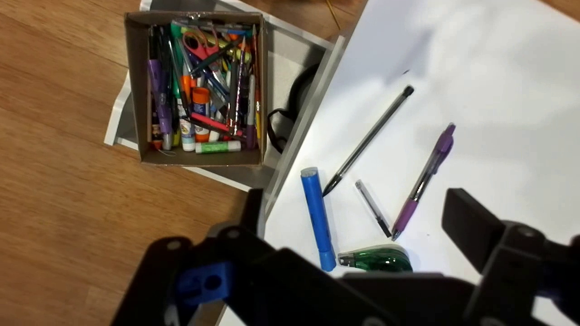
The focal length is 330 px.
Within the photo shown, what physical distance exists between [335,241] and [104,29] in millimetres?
1025

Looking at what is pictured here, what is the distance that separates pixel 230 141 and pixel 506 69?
1.407 ft

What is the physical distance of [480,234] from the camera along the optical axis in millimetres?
129

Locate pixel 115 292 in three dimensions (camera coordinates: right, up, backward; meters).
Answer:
(-0.687, -0.493, -1.291)

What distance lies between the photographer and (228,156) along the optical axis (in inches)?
23.19

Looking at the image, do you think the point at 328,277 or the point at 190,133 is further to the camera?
the point at 190,133

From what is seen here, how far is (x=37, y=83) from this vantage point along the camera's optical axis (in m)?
1.06

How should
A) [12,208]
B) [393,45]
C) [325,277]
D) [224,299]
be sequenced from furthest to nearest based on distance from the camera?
[12,208] → [393,45] → [224,299] → [325,277]

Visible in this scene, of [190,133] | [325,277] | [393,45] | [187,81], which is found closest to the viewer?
[325,277]

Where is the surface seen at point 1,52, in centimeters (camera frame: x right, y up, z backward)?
(-89.8, 34.9, -102.7)

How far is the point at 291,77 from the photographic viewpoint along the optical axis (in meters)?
0.70

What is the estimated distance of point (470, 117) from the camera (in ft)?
1.11

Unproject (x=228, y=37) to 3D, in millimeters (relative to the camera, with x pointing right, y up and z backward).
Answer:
(-107, 213, -552)

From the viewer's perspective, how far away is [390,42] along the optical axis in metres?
0.32

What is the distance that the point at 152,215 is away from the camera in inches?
47.42

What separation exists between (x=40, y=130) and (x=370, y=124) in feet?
3.92

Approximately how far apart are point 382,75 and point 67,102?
3.675 feet

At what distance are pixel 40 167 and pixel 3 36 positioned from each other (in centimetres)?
42.0

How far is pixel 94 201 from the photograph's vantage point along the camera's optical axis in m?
1.19

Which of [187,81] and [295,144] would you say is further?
[187,81]

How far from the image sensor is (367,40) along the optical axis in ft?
1.03

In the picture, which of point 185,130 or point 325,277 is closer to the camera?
point 325,277

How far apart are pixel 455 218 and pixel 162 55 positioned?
52.1 centimetres
